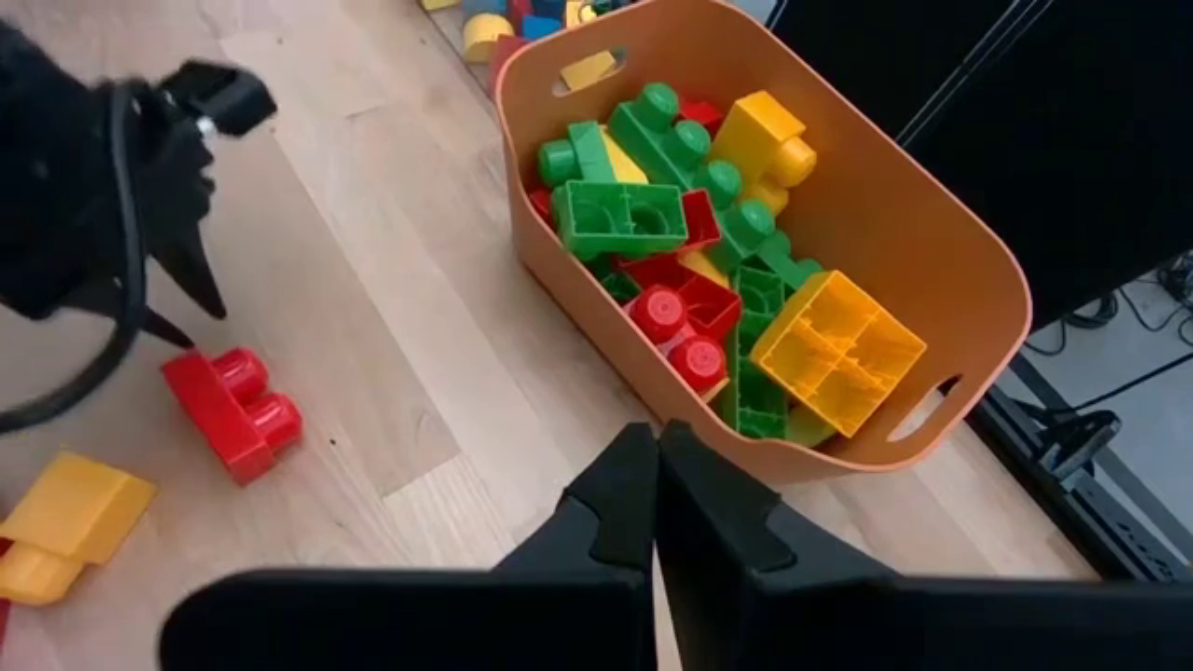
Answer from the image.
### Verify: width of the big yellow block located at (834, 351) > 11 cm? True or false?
False.

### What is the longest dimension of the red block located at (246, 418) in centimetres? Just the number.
6.3

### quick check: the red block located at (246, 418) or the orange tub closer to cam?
red block

